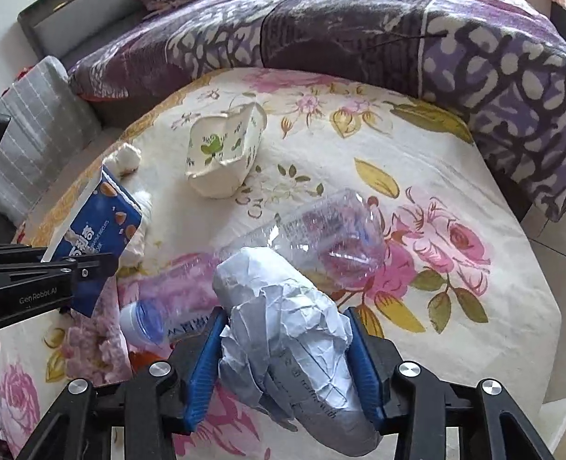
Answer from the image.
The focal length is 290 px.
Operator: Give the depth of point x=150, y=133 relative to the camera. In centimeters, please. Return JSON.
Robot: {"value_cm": 37.4}
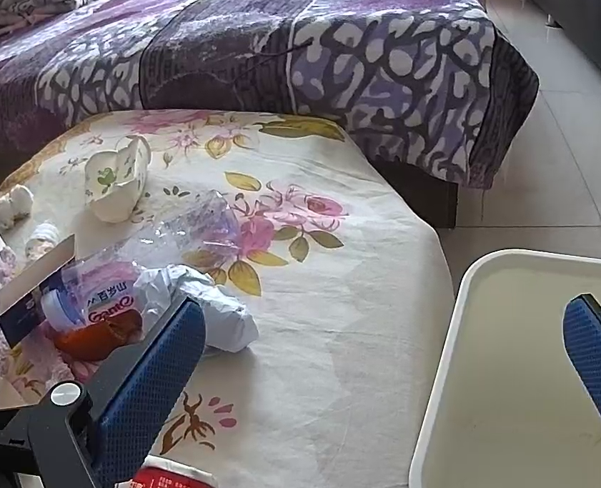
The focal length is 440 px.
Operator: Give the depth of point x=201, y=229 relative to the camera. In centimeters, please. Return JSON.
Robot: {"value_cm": 40.0}
